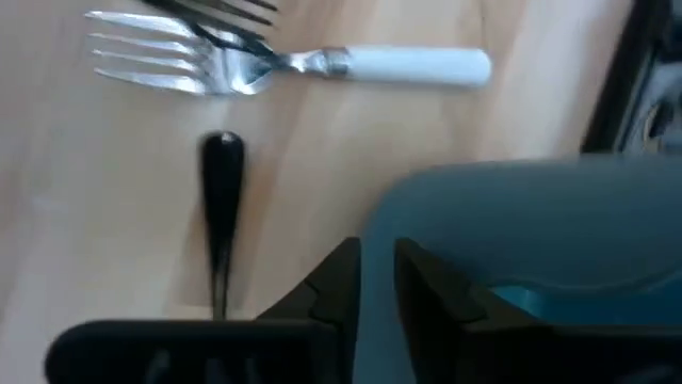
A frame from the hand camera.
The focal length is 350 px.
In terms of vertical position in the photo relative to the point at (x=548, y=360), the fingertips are further up.
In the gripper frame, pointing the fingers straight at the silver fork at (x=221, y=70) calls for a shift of 5.6 cm to the left and 5.4 cm up.
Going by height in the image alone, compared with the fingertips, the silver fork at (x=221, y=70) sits higher.
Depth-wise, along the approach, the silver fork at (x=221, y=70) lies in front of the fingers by 3.6 cm.
